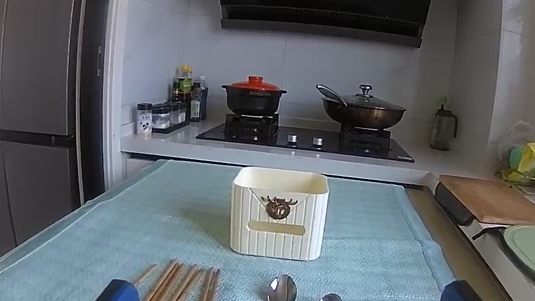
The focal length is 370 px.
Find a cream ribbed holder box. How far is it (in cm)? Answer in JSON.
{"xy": [279, 208], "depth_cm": 59.5}
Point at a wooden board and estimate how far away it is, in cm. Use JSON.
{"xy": [493, 201], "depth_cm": 76.8}
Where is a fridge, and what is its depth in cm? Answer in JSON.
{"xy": [19, 74], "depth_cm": 108.8}
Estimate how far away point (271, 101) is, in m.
1.36
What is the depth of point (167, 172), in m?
1.03
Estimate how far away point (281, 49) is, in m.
1.59
